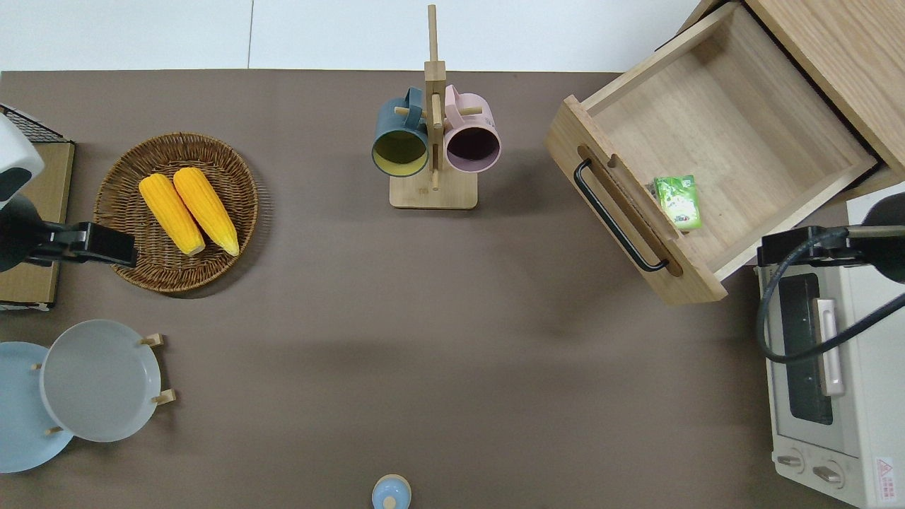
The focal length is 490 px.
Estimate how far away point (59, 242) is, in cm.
43.4
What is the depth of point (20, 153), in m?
0.351
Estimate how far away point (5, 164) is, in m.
0.346
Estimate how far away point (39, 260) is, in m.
0.439
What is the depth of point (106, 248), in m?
0.451
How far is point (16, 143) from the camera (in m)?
0.352
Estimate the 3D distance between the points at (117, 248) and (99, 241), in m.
0.036
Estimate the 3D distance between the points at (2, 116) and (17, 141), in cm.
2.8
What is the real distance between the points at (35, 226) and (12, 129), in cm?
9.1
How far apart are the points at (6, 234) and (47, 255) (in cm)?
6.2
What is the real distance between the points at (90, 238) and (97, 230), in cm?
1.0
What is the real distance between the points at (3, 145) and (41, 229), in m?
0.093
